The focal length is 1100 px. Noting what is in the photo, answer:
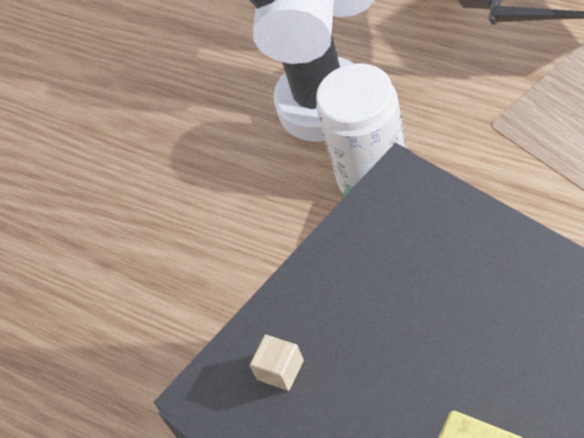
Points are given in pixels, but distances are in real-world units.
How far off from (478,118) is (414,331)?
0.542m

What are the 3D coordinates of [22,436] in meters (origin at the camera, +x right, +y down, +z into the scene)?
(-0.281, 0.227, 1.141)

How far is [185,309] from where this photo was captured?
1.187 meters

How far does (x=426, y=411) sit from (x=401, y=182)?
189mm

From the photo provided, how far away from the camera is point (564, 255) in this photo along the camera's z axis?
0.769 m

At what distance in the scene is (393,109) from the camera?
111.6 centimetres

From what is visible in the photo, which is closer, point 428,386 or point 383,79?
point 428,386

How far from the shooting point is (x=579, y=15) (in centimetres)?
109.4

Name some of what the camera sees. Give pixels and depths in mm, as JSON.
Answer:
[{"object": "cube", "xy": [276, 362], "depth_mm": 741}]

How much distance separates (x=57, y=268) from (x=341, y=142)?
14.60 inches

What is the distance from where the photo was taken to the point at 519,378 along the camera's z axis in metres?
0.725

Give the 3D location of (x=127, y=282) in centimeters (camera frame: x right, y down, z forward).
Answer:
(-18.4, 7.1, 122.3)

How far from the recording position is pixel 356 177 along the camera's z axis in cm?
117.0

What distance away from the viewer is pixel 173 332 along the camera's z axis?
1.174m

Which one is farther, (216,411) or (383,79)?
(383,79)

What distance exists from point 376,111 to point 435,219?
0.308 m

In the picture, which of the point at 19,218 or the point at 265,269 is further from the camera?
the point at 19,218

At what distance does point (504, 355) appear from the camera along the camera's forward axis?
737 millimetres
